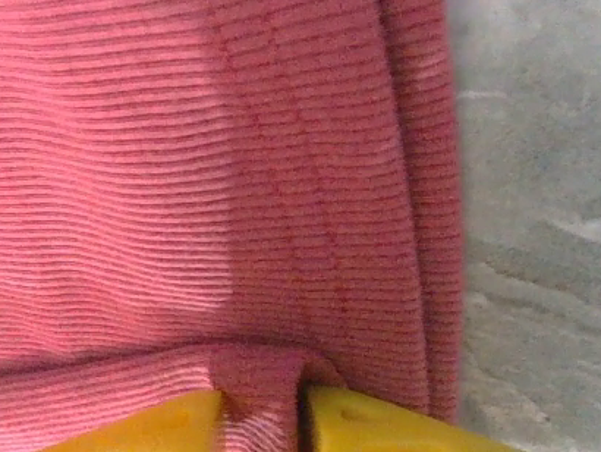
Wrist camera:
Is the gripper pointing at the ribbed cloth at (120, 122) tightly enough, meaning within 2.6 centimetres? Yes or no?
No.
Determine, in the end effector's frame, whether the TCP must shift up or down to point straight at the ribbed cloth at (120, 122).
up
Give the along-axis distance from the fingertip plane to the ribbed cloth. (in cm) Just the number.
0.9
